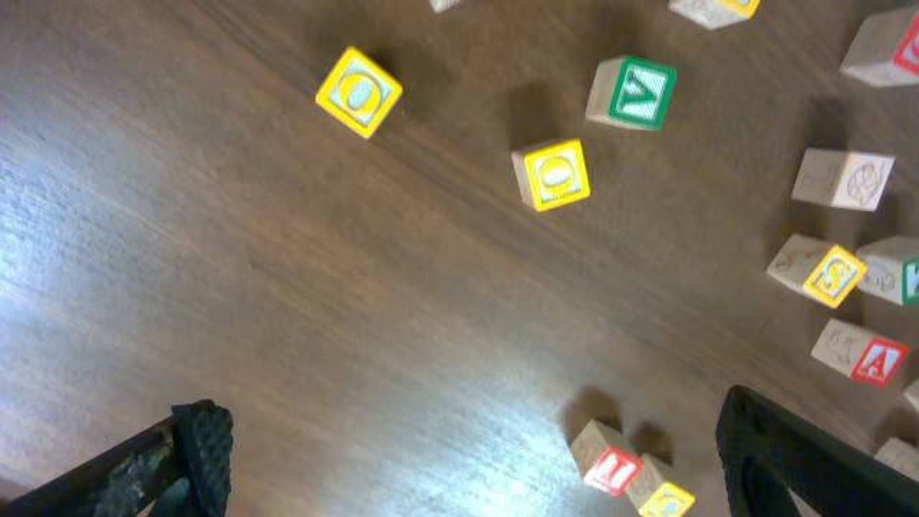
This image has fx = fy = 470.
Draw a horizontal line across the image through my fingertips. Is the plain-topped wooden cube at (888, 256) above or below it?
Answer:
above
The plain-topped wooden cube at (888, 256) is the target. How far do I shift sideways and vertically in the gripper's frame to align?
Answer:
right: 270 mm, down: 55 mm
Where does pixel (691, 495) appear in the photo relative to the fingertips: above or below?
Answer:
below
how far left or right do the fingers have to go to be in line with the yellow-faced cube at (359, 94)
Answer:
left: 47 mm
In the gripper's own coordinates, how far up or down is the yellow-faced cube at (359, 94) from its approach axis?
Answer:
up: 45 mm
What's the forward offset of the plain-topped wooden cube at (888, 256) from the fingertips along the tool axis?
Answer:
193 mm
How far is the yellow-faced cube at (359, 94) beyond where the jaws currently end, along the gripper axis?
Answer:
160 mm
